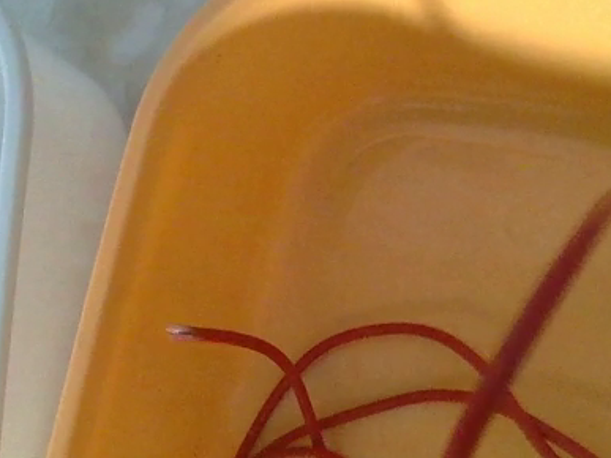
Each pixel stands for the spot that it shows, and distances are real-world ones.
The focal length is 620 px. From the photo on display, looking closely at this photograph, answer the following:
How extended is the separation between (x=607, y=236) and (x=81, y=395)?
5.16 inches

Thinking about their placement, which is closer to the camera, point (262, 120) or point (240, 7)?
point (240, 7)

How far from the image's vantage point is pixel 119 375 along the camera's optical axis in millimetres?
139

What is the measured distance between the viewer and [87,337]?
5.24 inches

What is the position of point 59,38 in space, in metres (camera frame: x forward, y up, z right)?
(0.234, 0.072, -0.093)

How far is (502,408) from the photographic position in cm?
15.8

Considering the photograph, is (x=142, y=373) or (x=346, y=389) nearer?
(x=142, y=373)

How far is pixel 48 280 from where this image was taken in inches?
6.17

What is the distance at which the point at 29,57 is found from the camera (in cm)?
15.5

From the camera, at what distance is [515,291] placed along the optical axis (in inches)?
6.40

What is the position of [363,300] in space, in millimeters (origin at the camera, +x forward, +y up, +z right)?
(176, -20, 16)

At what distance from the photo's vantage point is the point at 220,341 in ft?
0.562

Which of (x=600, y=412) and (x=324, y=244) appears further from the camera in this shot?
(x=324, y=244)

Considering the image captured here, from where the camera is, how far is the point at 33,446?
0.149m

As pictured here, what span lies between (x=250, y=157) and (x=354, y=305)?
0.169 ft

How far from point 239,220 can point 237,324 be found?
3.2 cm
